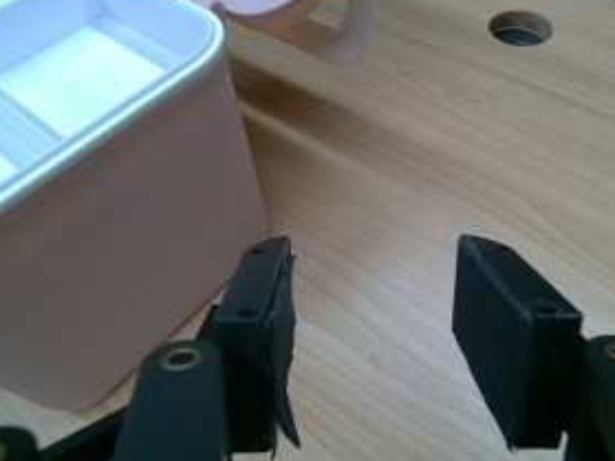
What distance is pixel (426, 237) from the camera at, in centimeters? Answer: 27.5 centimeters
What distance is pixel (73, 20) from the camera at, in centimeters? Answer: 23.6 centimeters
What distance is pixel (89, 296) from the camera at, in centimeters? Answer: 19.4 centimeters
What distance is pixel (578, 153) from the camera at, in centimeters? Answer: 29.7 centimeters
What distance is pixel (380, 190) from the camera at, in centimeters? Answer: 29.8 centimeters
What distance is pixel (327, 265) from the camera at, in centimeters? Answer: 27.1 centimeters
